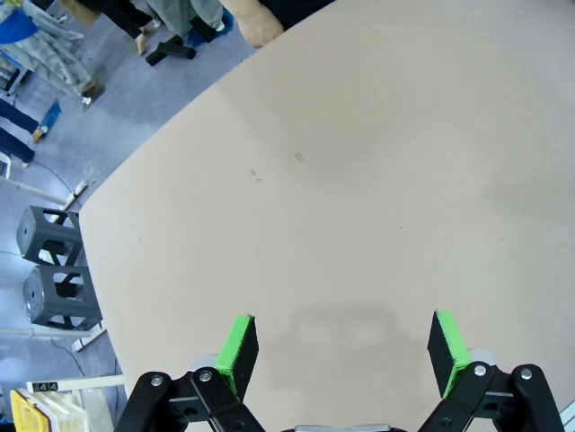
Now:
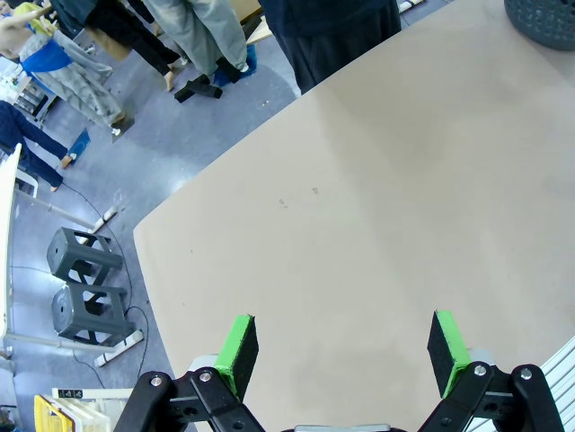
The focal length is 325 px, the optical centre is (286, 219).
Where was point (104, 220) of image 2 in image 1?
[75, 194]
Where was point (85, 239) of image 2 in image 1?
[56, 217]
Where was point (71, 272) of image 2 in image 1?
[42, 253]
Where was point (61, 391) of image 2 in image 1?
[36, 385]
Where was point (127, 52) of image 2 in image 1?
[95, 16]
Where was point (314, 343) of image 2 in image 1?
[300, 367]
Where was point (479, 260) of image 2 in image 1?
[522, 258]
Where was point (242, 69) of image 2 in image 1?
[217, 28]
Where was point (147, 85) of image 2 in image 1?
[119, 51]
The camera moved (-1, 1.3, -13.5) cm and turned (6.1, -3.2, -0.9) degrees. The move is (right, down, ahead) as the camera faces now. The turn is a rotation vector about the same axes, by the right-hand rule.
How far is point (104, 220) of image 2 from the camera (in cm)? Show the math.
Same point in image 1: (75, 194)
Lens distortion: too large to triangulate
Estimated depth ≈ 208.7 cm
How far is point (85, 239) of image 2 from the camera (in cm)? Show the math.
Same point in image 1: (56, 217)
Lens distortion: too large to triangulate
Estimated depth ≈ 185.1 cm
